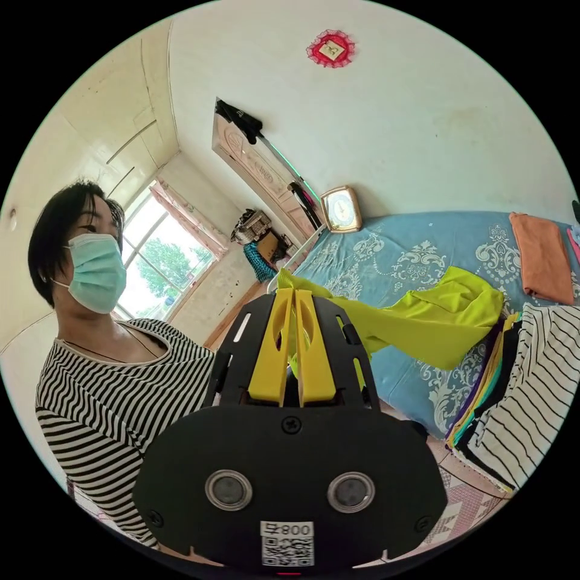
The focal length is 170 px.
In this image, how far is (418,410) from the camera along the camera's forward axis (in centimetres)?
36.3

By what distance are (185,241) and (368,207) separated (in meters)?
3.757

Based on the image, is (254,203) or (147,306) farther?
(147,306)

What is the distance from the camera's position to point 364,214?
4.308 ft

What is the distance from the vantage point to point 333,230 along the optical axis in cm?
155.4

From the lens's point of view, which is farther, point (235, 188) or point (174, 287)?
point (174, 287)

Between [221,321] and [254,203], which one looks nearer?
[254,203]

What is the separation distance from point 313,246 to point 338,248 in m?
0.396

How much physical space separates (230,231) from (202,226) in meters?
0.659

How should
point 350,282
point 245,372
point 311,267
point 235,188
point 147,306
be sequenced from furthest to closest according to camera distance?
point 147,306 > point 235,188 > point 311,267 > point 350,282 > point 245,372

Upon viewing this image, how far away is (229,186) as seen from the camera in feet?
9.358

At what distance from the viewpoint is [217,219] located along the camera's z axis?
340.5 cm

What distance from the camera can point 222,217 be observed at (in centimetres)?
343.1

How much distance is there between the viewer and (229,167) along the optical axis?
7.044 ft

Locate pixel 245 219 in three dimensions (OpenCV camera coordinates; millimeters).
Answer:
(-812, -1358, 2811)

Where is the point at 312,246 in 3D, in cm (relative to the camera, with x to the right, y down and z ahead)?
(22.3, -49.5, 168.7)

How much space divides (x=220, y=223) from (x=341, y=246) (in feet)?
10.399

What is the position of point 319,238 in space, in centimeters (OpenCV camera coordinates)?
(30.6, -58.6, 167.7)

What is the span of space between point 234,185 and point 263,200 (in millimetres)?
819

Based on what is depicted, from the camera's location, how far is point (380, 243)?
1.005m

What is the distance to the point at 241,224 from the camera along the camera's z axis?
2.817m

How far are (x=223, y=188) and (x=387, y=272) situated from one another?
3.691 metres

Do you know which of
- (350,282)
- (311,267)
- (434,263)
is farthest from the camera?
(311,267)
